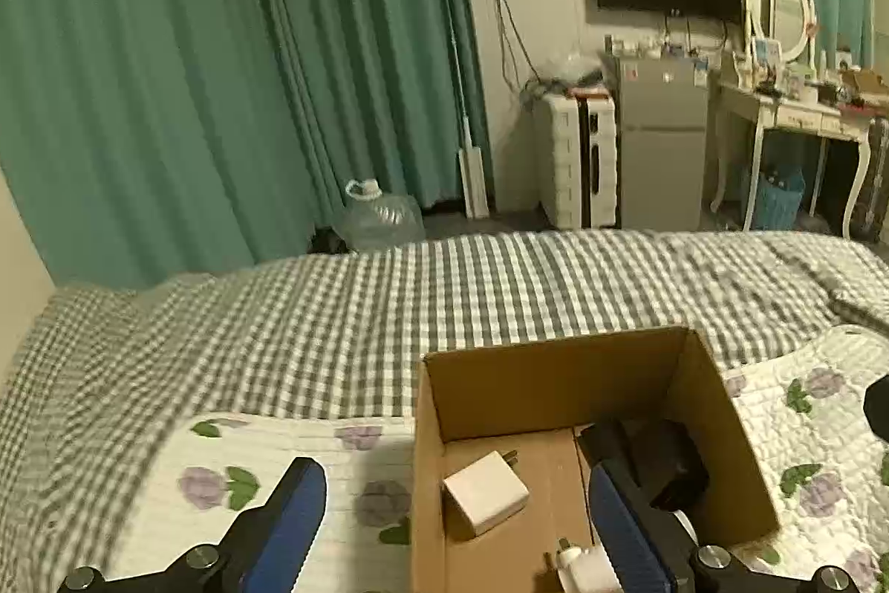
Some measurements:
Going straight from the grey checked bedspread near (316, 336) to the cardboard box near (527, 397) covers 257 mm.
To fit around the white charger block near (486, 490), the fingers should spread 52 mm.
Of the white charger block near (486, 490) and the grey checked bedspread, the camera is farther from the grey checked bedspread.
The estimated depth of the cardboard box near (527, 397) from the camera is 371 mm.
